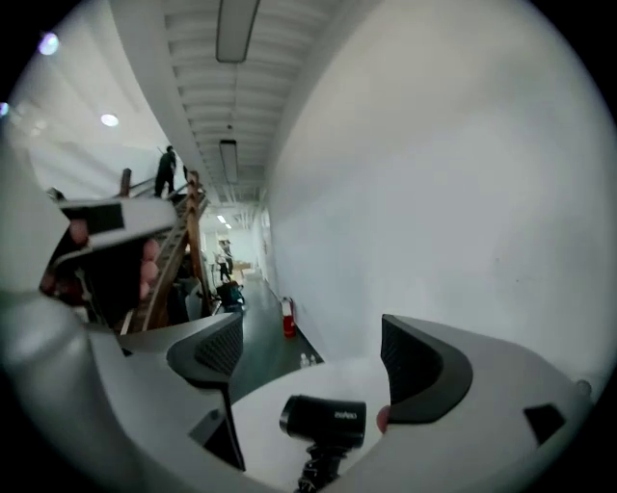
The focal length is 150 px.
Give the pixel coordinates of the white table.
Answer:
(262, 413)

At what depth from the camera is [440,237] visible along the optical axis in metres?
0.301

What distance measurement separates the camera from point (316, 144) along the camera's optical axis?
0.781 m

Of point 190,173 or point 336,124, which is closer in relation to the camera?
point 336,124

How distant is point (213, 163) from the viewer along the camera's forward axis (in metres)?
2.060

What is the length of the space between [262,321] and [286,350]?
81.8 centimetres

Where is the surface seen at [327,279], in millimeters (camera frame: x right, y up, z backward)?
(117, -213, -897)

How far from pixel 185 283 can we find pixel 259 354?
3.829 ft

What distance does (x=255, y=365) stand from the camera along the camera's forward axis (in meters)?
1.150

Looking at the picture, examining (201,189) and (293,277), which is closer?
(293,277)

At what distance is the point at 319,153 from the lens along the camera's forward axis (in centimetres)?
76.9

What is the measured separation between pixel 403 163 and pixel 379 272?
38.5cm

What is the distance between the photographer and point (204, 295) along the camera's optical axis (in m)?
2.011

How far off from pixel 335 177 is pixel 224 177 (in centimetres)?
294.4

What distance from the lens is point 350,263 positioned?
66.9 cm

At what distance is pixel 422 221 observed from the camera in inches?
13.44

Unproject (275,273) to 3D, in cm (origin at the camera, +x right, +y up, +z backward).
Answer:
(-60.3, -50.8, -256.4)

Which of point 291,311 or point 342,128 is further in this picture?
point 291,311
